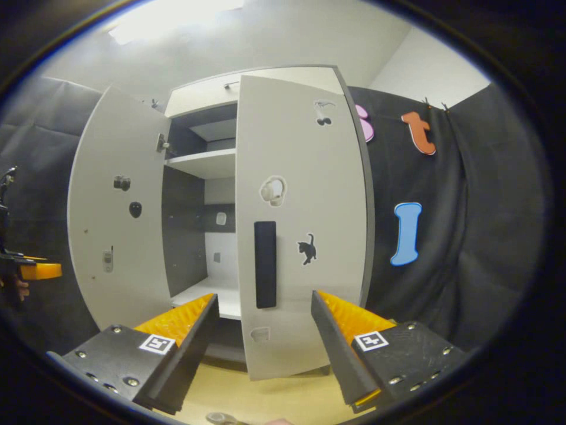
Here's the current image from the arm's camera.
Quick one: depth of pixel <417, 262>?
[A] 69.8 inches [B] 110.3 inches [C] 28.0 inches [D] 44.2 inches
C
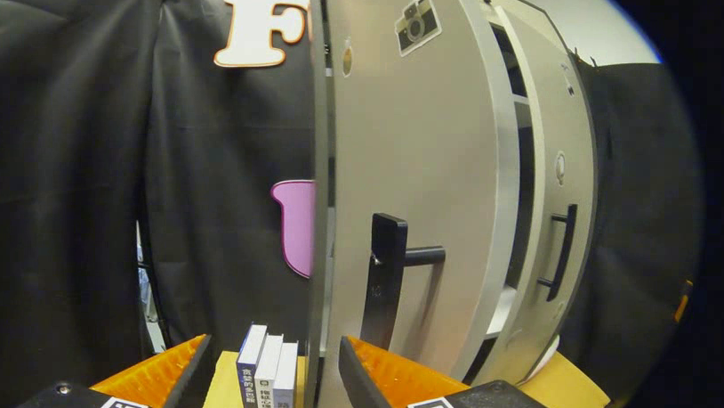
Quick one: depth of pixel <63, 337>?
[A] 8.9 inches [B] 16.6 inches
A
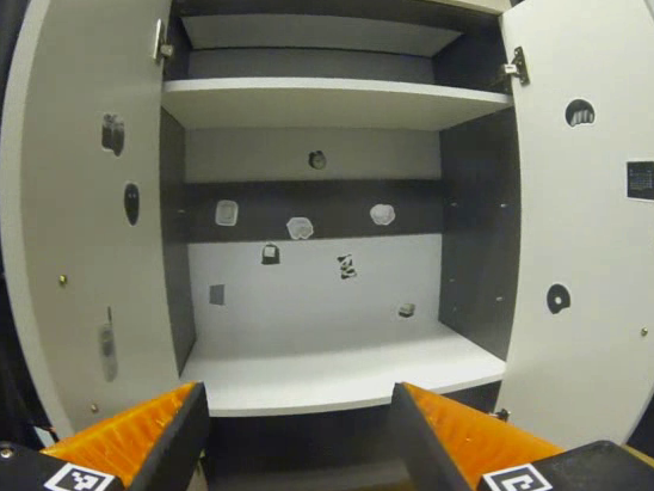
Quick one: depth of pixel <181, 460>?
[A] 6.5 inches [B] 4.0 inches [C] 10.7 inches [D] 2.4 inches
B
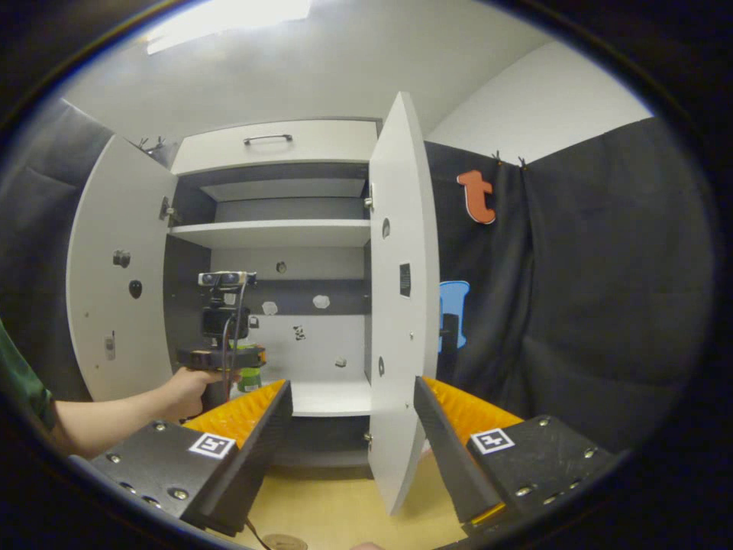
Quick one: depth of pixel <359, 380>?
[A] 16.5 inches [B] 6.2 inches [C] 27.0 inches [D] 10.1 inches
C
